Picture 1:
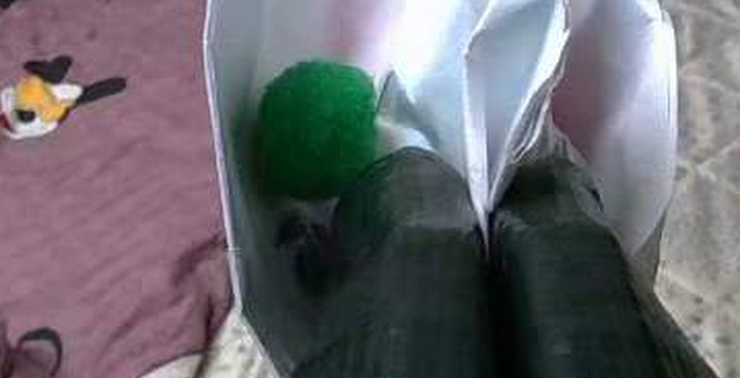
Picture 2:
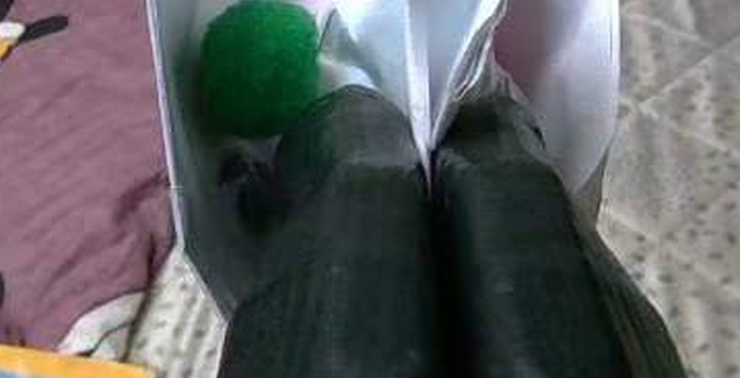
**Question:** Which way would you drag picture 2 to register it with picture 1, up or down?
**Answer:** down

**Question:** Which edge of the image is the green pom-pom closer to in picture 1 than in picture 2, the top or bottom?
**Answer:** bottom

